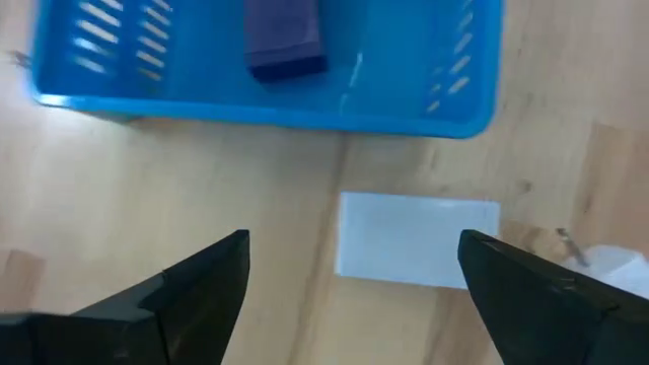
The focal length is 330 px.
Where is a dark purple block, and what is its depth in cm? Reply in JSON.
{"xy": [284, 38], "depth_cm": 14.2}
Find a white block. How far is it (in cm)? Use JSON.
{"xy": [416, 240], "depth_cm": 14.0}
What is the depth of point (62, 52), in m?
0.119
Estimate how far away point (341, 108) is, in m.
0.152
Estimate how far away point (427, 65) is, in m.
0.146
